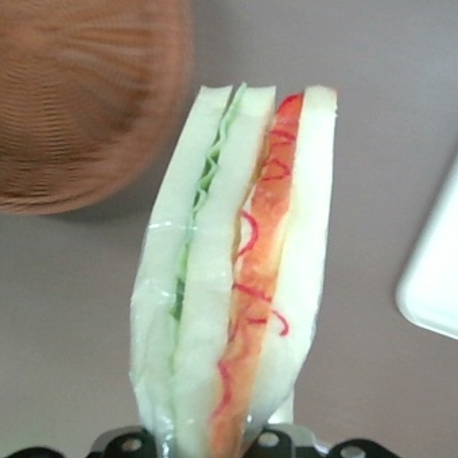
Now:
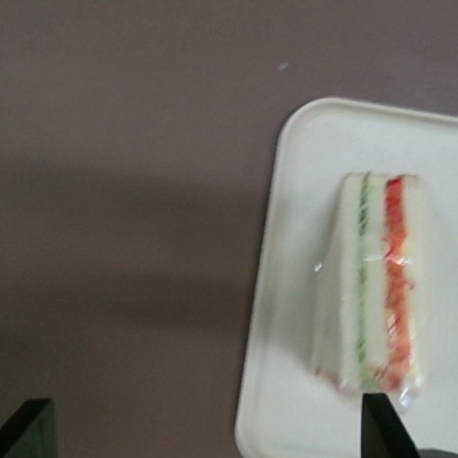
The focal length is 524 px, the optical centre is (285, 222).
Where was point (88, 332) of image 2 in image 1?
hidden
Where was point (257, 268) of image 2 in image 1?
[447, 178]
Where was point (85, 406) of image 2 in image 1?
hidden
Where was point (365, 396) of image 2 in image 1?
on the gripper
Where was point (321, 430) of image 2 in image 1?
out of view
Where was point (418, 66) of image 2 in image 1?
out of view
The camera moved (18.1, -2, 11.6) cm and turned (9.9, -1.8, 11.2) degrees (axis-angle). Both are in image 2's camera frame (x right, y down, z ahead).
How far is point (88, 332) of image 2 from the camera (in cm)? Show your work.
In image 1: hidden, so can't triangulate
Estimated depth ≈ 37.6 cm
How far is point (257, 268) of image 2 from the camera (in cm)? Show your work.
In image 1: (447, 178)
Lens distortion: small
Corrected for the turn = (447, 178) rotated by (-9.9, 1.8, -11.2) degrees = (461, 236)
Disparity in x = 461 - 257 = 204 px
Pixels from centre = 461 - 285 = 176 px
Depth = (focal length × move right - pixels from centre × move ahead) / disparity = (524 × 18.1 - 176 × 11.6) / 204 = (9484.4 - 2041.6) / 204 = 7442.8 / 204 = 36.5 cm
